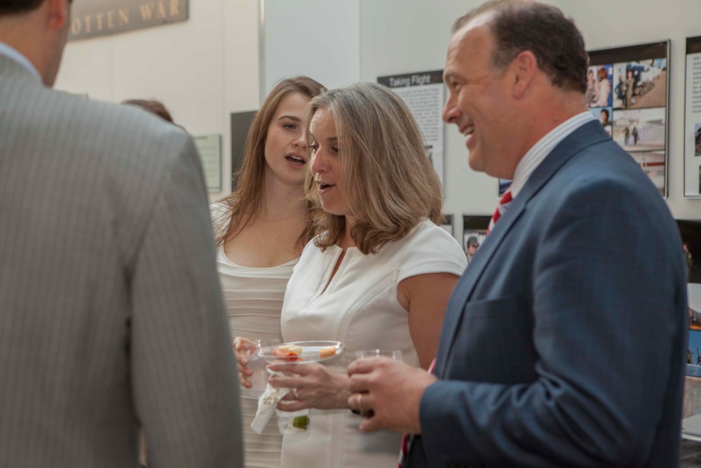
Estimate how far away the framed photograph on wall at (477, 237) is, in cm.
356.8
